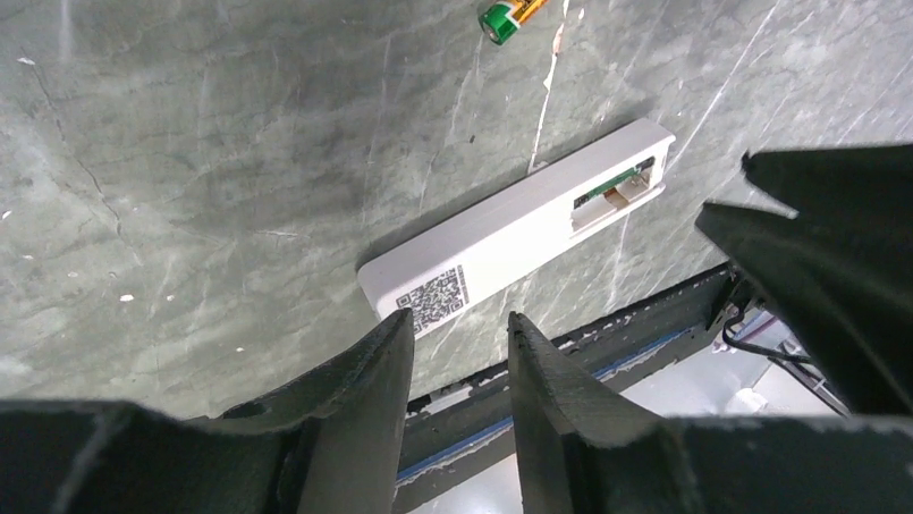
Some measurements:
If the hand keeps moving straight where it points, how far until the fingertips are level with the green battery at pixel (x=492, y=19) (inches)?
2.8 inches

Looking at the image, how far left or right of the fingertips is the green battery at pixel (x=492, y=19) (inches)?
0.4 inches right

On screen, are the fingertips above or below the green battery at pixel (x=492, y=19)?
below

